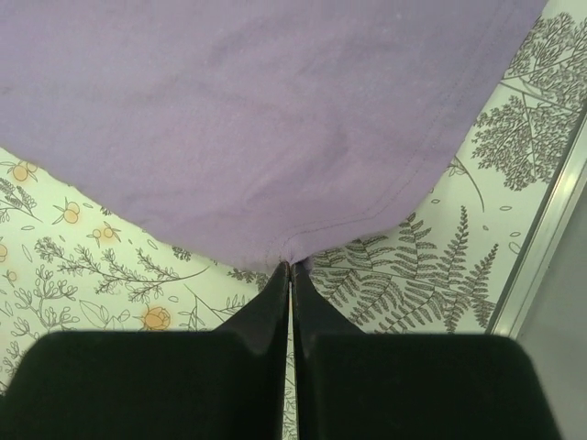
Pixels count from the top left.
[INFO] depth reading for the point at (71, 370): 3.2 centimeters
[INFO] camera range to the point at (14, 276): 26.0 centimeters
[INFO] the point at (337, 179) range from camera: 20.6 centimeters
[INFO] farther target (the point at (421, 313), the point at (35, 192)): the point at (35, 192)
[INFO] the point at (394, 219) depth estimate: 20.4 centimeters
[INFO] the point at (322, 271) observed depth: 22.0 centimeters
